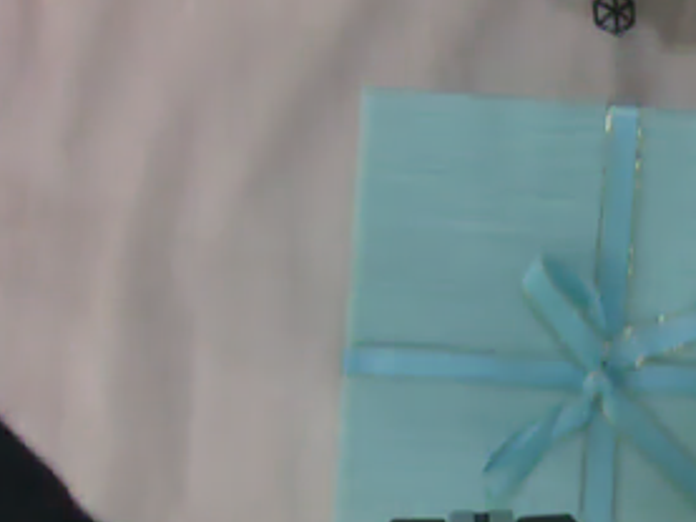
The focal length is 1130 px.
1. Determine whether the spot at (581, 314) or the spot at (43, 493) is closer to the camera.
The spot at (581, 314)
2. Determine whether the spot at (335, 199) or the spot at (694, 252) is closer to the camera.
The spot at (694, 252)
3. Determine whether the spot at (561, 181) or the spot at (232, 357) is closer to the camera.
The spot at (561, 181)
4. depth of the spot at (692, 520)
301 mm
5. How distant is the spot at (581, 314) from the spot at (561, 181)?
38 mm
